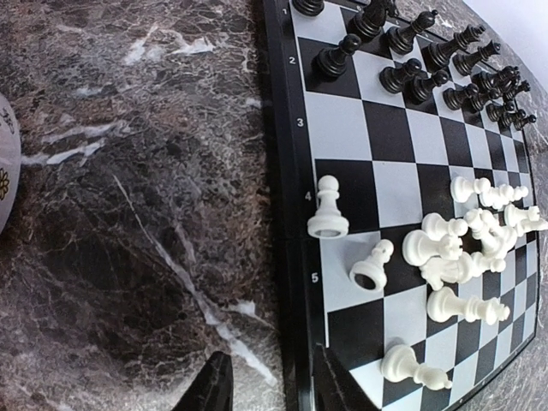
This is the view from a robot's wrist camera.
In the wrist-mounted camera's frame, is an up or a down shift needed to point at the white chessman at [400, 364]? Needs to go down.
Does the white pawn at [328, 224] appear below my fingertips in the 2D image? No.
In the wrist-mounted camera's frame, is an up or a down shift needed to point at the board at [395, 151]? Needs to go up.
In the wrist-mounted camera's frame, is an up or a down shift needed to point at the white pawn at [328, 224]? Needs to go up.
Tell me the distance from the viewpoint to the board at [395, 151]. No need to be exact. The depth is 14 cm.
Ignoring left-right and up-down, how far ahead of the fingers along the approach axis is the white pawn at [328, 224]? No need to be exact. 3 cm from the fingertips.
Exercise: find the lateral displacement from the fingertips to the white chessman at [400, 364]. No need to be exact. I'd say 6 cm right.
